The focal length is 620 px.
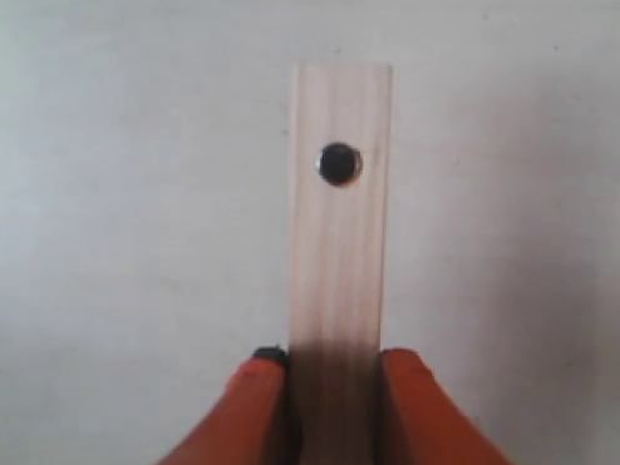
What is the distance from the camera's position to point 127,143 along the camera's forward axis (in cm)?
16.8

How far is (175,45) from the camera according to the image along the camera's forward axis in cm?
16.3

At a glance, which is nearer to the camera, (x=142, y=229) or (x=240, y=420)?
(x=240, y=420)

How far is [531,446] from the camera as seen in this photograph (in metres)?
0.17

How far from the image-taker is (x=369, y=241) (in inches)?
3.88

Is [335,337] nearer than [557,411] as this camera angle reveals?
Yes

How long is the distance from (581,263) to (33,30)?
155 millimetres

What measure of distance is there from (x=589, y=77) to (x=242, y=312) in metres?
0.11

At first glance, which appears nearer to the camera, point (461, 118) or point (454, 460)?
point (454, 460)

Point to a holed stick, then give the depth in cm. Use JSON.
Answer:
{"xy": [340, 257], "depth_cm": 10.0}

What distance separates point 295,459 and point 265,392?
0.02 metres

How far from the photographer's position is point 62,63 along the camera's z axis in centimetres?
16.6

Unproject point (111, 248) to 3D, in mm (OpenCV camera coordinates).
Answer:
(-54, 4, 172)

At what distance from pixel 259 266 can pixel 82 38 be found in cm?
7.5

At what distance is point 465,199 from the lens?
16.0 centimetres

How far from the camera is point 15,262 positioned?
0.577 ft

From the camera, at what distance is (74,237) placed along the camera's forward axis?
0.568 ft

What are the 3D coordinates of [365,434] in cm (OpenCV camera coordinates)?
(0.8, 2.8, 8.5)
